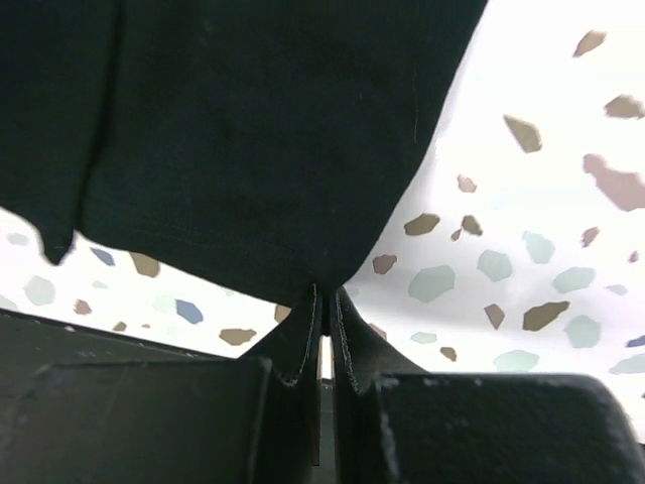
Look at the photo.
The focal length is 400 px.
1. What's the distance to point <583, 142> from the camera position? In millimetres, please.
The depth is 133 mm.
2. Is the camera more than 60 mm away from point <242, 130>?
yes
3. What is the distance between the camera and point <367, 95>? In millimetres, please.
128 mm or so.
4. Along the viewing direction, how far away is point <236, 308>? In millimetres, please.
Estimated at 186 mm.
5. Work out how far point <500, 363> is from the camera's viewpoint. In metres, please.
0.182 m, roughly.
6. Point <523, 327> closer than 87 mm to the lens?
no
